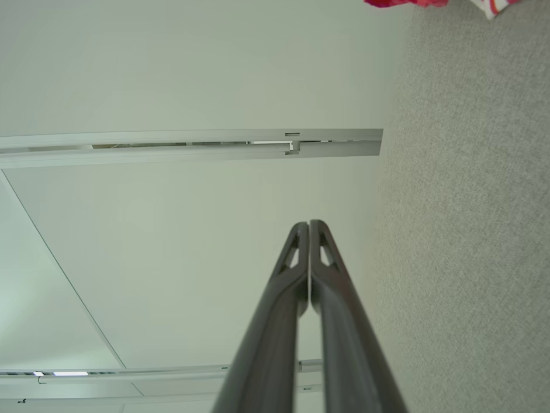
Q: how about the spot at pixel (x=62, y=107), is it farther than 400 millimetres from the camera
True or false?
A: True.
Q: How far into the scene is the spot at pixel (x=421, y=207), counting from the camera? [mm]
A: 257 millimetres.
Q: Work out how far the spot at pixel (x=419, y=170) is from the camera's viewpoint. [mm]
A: 261 millimetres.
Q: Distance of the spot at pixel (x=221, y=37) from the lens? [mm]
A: 591 millimetres.
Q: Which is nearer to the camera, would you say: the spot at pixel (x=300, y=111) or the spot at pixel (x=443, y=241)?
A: The spot at pixel (x=443, y=241).
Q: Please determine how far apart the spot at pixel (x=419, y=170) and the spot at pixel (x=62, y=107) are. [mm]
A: 782 millimetres.
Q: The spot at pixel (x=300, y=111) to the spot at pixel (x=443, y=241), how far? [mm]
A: 524 millimetres.
